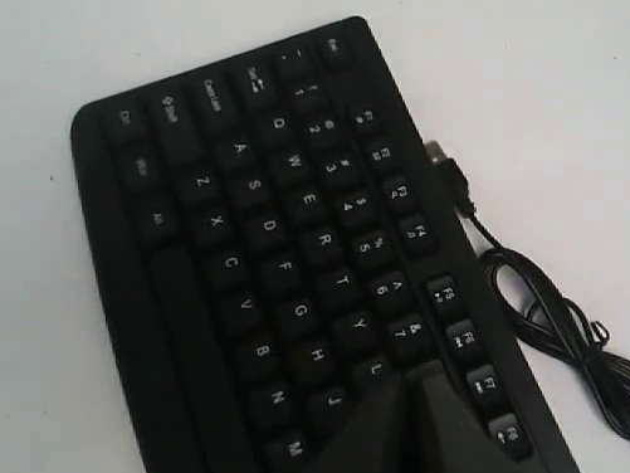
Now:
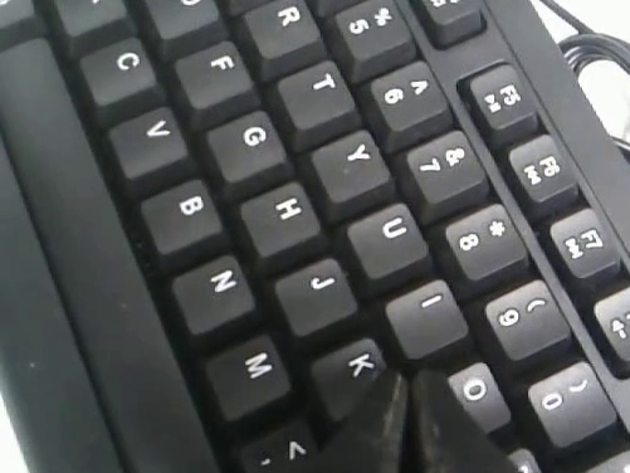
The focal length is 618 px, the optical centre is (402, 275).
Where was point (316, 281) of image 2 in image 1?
[331, 399]
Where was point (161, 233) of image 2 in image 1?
[245, 366]
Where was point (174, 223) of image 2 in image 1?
[252, 361]
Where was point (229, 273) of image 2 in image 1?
[281, 392]
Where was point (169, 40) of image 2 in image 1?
[257, 252]
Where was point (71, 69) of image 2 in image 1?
[198, 266]
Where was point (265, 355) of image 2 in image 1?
[300, 440]
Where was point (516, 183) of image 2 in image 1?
[449, 345]
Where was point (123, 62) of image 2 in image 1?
[229, 262]
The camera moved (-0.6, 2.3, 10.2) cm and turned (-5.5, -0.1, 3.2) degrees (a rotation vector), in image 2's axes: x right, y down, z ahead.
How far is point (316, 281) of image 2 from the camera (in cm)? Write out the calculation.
Same point in image 1: (331, 399)
Lens distortion: small
Without the rotation = (331, 399) rotated by (5.5, 0.1, -3.2) degrees = (338, 342)
Disparity in y = 342 - 281 = 61 px
Pixels from centre = 342 - 275 = 67 px
Depth = (focal length × move down - pixels from centre × move ahead) / disparity = (618 × 2.3 - 67 × 10.2) / 61 = (1421.4 - 683.4) / 61 = 738 / 61 = 12.1 cm
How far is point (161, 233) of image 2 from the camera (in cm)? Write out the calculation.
Same point in image 1: (245, 366)
Lens distortion: small
Without the rotation = (245, 366) rotated by (5.5, 0.1, -3.2) degrees = (251, 315)
Disparity in x = 251 - 161 = 90 px
Pixels from centre = 251 - 402 = -151 px
Depth = (focal length × move right - pixels from centre × move ahead) / disparity = (618 × (-0.6) - (-151) × 10.2) / 90 = (-370.8 - (-1540.2)) / 90 = 1169.4 / 90 = 13.0 cm
